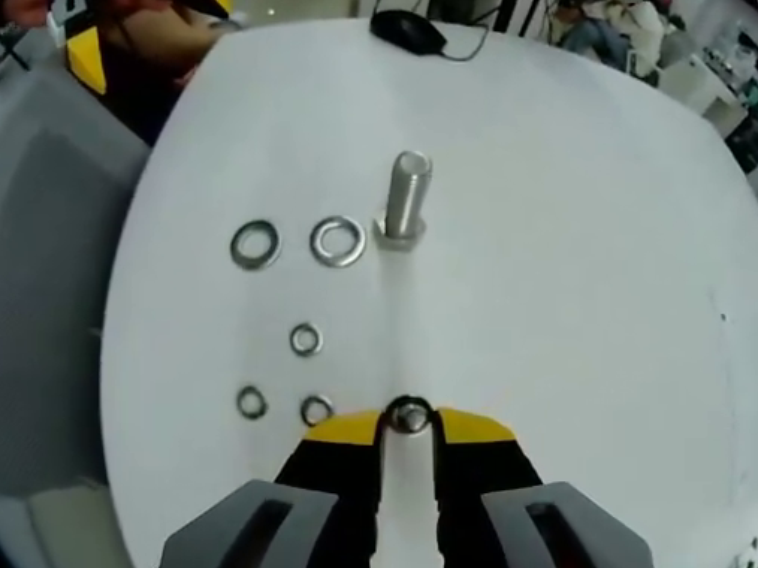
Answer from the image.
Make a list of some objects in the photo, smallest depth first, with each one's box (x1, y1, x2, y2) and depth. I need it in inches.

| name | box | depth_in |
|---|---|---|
| metal washer | [236, 384, 268, 420] | 6.2 |
| silver metal bolt | [375, 151, 432, 251] | 7.3 |
| metal washer | [230, 220, 281, 271] | 7.4 |
| metal washer | [309, 217, 366, 268] | 7.7 |
| black computer mouse | [369, 9, 447, 55] | 11.7 |

